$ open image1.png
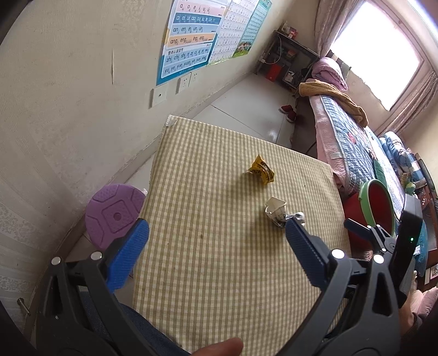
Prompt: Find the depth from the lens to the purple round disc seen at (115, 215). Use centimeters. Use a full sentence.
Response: The purple round disc seen at (115, 215) appears at a camera distance of 42.6cm.

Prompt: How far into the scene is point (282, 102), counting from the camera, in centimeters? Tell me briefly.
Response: Point (282, 102) appears at a camera distance of 173.0cm.

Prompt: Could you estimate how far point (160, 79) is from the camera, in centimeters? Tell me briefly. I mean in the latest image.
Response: Along the camera's viewing axis, point (160, 79) is 53.7cm out.

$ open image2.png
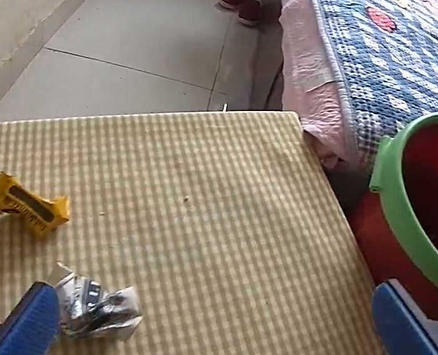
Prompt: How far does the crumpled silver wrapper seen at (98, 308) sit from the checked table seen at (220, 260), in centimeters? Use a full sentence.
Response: The distance of the checked table seen at (220, 260) from the crumpled silver wrapper seen at (98, 308) is about 13.2cm.

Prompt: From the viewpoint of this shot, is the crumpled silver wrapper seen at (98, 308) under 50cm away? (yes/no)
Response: Yes.

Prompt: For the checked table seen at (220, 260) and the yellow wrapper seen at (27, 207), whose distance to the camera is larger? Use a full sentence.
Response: Out of the checked table seen at (220, 260) and the yellow wrapper seen at (27, 207), the one further from the camera is the checked table.

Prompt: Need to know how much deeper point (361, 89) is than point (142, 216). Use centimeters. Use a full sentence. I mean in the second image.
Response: From the viewpoint, point (361, 89) is farther than point (142, 216) by approximately 14.9cm.

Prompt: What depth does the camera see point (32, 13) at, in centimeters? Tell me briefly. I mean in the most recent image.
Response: Point (32, 13) appears at a camera distance of 100.5cm.

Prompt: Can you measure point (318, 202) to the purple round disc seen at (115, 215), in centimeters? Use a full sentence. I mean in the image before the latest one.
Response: The straight-line distance between point (318, 202) and the purple round disc seen at (115, 215) is 59.0cm.

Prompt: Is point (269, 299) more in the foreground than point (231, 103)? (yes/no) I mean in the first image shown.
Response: Yes.

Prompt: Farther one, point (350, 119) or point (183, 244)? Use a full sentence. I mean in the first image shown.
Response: Of point (350, 119) and point (183, 244), the one with the larger depth is point (350, 119).

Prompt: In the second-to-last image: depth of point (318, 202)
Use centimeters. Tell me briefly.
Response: Point (318, 202) is at a depth of 39.9cm.

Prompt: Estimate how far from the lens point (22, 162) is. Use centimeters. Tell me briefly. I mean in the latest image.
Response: Point (22, 162) appears at a camera distance of 36.3cm.

